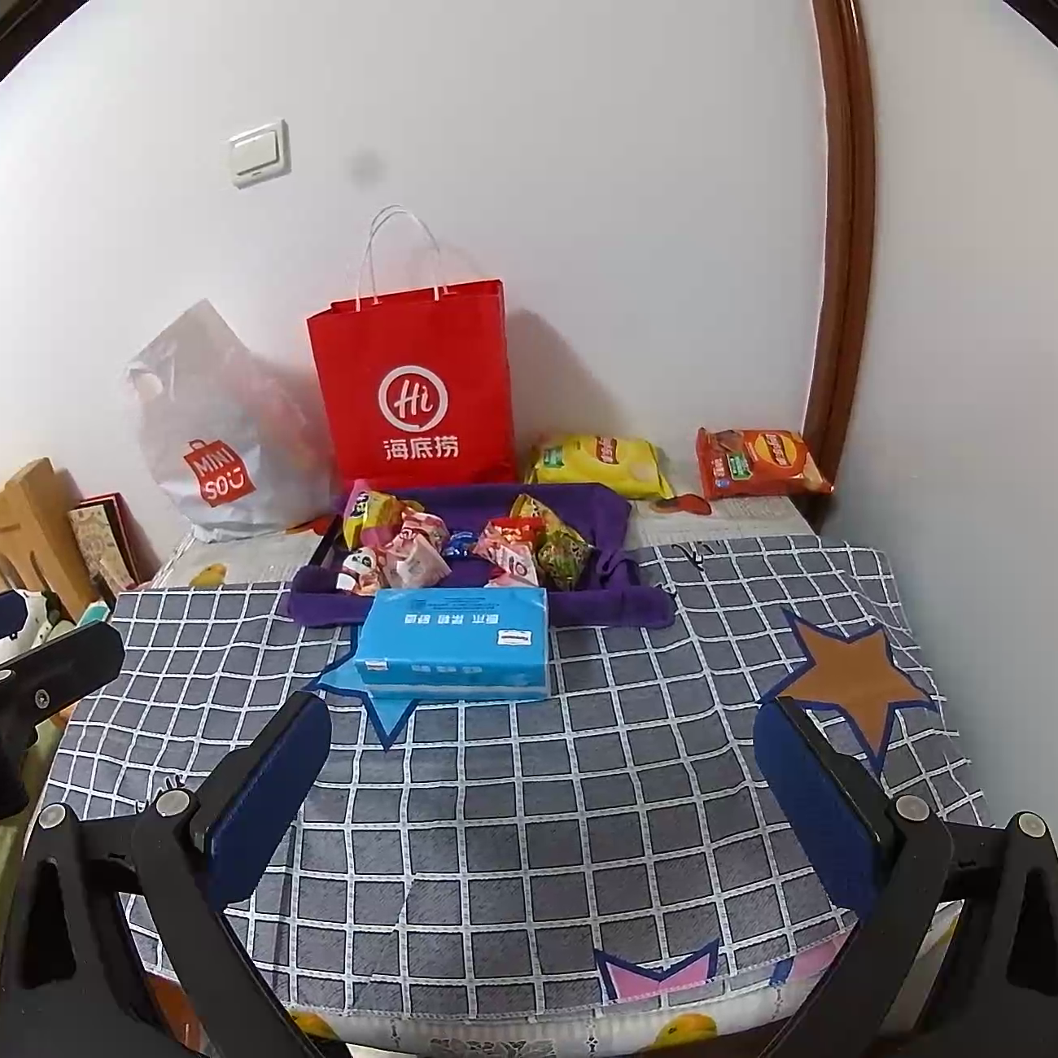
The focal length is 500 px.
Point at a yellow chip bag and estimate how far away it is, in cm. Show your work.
Position in the image: (601, 463)
Opposite edges: (537, 452), (666, 475)
Apparent size = √((666 − 537)² + (475 − 452)²) = 131 px
True size ≈ 17.2 cm
Depth = focal length × true size / apparent size = 500 × 17.2 / 131 = 65.6 cm
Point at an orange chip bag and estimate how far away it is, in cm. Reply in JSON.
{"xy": [759, 463], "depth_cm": 64.1}
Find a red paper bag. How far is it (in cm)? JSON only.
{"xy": [414, 389], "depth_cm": 54.3}
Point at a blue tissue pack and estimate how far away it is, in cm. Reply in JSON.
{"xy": [457, 644], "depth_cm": 38.1}
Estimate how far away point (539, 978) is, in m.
0.23
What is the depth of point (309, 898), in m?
0.26
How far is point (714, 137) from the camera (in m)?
0.45
